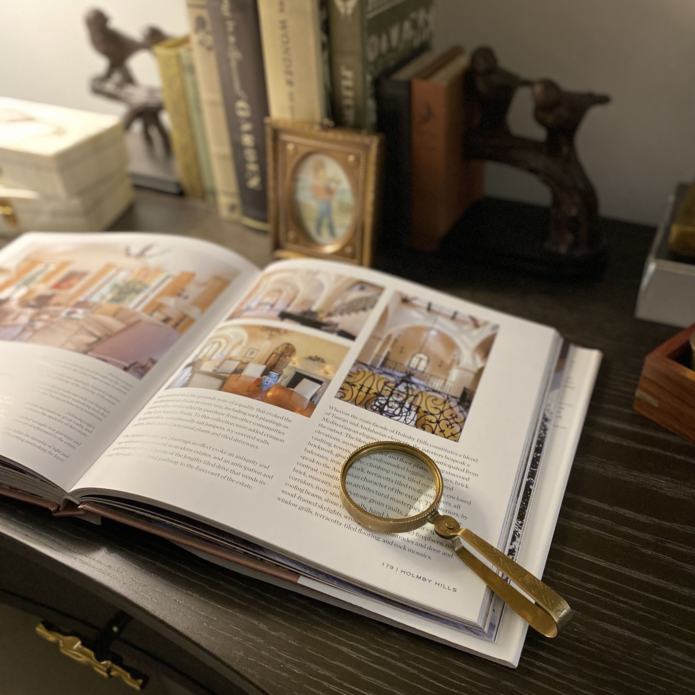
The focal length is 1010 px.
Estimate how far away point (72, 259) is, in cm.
78.7
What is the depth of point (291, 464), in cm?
61.1
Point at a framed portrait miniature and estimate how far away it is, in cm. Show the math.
Pixel: (322, 190)
Opposite edges: (310, 124), (335, 258)
Size in the image = √((335 - 310)² + (258 - 124)²) = 136 px
Physical size ≈ 10.8 cm
Depth = focal length · physical size / size in the image = 1010 · 10.8 / 136 = 80.2 cm
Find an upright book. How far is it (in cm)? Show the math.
Pixel: (441, 152)
Opposite edges: (436, 249), (445, 53)
Size in the image = √((445 - 436)² + (249 - 53)²) = 196 px
Physical size ≈ 15.5 cm
Depth = focal length · physical size / size in the image = 1010 · 15.5 / 196 = 79.9 cm
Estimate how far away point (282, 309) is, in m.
0.714
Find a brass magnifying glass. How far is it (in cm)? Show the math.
Pixel: (416, 504)
Opposite edges: (349, 456), (566, 622)
Size in the image = √((566 - 349)² + (622 - 456)²) = 273 px
Physical size ≈ 16.1 cm
Depth = focal length · physical size / size in the image = 1010 · 16.1 / 273 = 59.6 cm
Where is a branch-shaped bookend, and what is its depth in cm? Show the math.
Pixel: (537, 153)
Opposite edges: (479, 48), (597, 253)
Size in the image = √((597 - 479)² + (253 - 48)²) = 237 px
Physical size ≈ 18.2 cm
Depth = focal length · physical size / size in the image = 1010 · 18.2 / 237 = 77.6 cm
